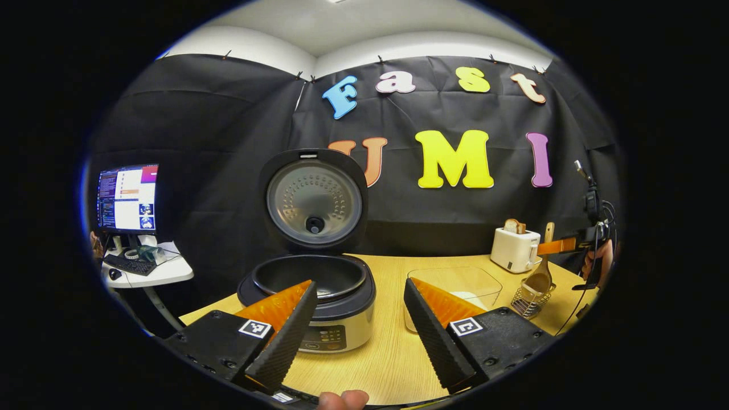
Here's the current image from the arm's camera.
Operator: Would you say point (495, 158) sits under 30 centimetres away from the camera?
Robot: No
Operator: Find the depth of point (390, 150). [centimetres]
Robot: 79.3 centimetres
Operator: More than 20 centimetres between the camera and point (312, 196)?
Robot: Yes
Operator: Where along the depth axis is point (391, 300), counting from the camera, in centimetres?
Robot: 39.2 centimetres
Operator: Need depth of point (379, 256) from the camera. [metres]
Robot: 0.775 metres
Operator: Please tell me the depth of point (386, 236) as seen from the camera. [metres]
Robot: 0.780 metres
